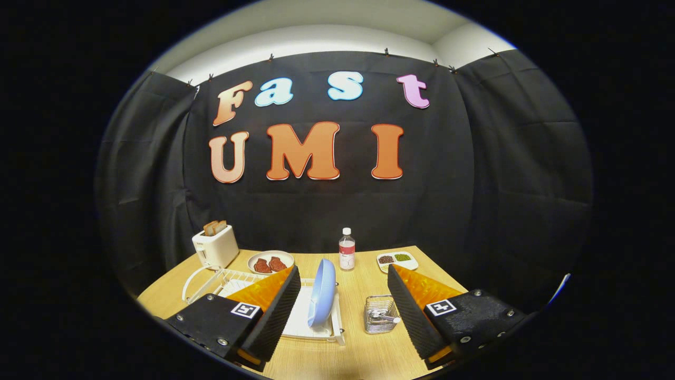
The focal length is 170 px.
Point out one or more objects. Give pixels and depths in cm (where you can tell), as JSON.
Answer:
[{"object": "blue plate", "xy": [322, 292]}, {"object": "wooden table", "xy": [359, 353]}, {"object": "small bottle", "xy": [346, 249], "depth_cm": 55.1}, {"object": "white dish rack", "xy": [295, 316], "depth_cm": 31.7}, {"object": "wire basket", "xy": [381, 315]}, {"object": "toaster", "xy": [215, 246], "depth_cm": 47.5}]

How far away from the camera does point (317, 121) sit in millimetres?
709

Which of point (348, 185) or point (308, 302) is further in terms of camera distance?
point (348, 185)

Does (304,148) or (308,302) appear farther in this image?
(304,148)

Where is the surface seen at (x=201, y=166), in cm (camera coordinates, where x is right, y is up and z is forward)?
(-79.4, 19.7, 71.9)

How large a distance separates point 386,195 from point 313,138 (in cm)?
43.8

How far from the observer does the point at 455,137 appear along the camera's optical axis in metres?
0.695

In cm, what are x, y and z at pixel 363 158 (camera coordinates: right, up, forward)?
(9.5, 19.3, 73.7)

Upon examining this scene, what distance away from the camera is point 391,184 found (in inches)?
29.76

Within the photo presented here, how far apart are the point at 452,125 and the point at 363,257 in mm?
864

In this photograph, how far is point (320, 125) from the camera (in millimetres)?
711

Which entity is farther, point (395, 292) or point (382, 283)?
point (382, 283)

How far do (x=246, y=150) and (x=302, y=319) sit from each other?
813 millimetres

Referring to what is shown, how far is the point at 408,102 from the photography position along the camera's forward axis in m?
0.702

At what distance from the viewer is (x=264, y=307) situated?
7.2cm

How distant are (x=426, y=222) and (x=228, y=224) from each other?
1.028 meters

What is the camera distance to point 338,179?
748 millimetres

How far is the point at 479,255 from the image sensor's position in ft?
2.014
